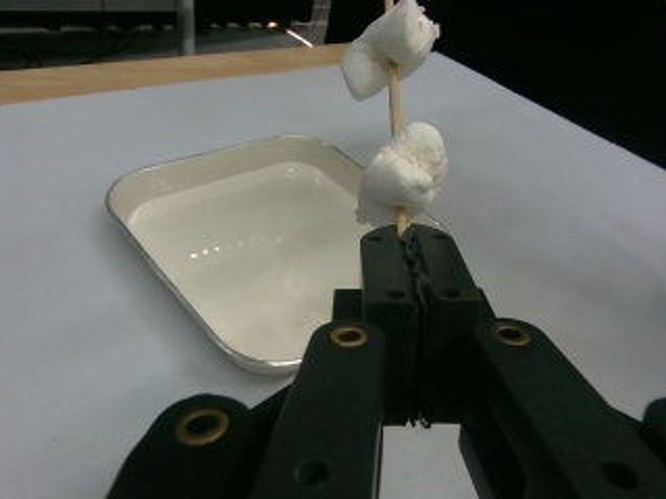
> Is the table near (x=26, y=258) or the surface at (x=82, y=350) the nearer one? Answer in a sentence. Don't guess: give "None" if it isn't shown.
Between the table near (x=26, y=258) and the surface at (x=82, y=350), the one that comes first in depth is the surface at (x=82, y=350).
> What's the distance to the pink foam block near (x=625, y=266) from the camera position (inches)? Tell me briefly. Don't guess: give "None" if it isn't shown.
None
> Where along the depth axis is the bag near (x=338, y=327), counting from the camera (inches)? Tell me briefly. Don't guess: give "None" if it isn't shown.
None
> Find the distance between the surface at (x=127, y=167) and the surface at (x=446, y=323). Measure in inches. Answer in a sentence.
distance from the surface at (x=127, y=167) to the surface at (x=446, y=323) is roughly 10.4 inches
